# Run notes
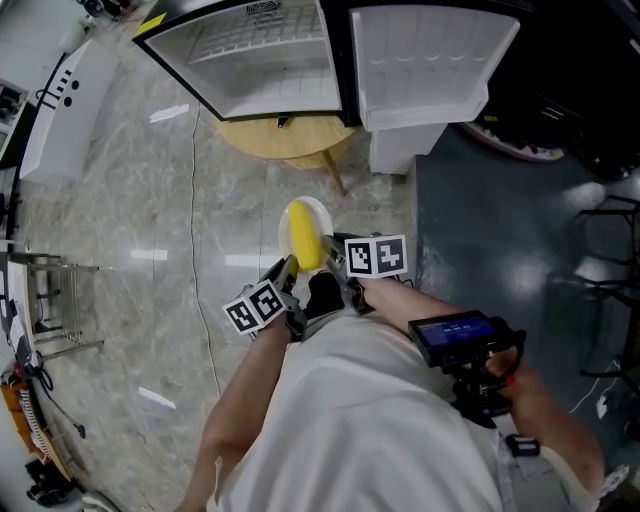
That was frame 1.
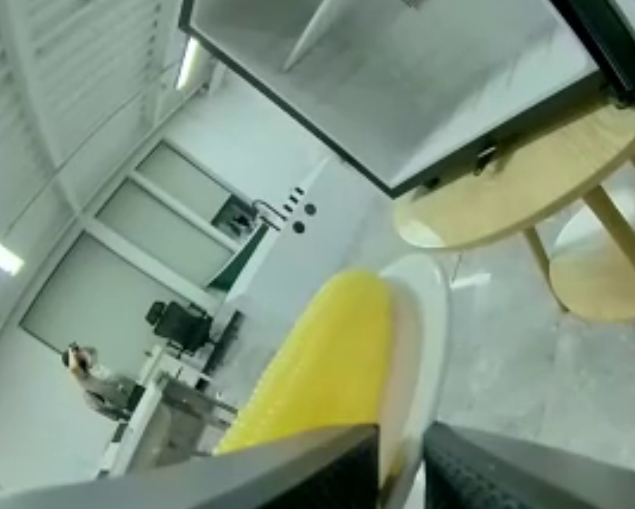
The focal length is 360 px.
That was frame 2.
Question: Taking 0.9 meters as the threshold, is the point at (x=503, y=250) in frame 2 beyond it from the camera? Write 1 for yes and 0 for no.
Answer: 1

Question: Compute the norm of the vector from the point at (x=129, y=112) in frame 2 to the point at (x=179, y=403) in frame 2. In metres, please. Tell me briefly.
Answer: Approximately 4.05 meters.

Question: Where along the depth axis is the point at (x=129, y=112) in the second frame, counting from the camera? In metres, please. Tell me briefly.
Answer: About 4.52 meters.

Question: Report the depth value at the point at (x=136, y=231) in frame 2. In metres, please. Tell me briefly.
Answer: About 5.12 meters from the camera.

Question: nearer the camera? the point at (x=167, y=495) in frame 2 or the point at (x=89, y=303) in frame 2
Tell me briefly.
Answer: It's the point at (x=167, y=495) in frame 2.

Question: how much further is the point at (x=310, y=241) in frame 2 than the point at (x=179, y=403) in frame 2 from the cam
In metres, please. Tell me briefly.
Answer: 0.97 meters.

